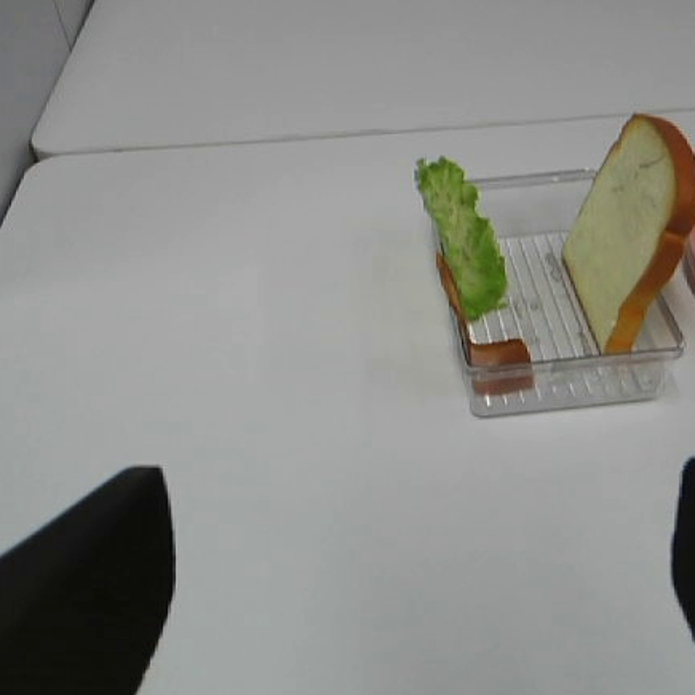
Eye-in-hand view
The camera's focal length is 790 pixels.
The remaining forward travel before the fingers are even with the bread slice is 0.375 metres.
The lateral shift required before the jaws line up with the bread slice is 0.140 metres right.
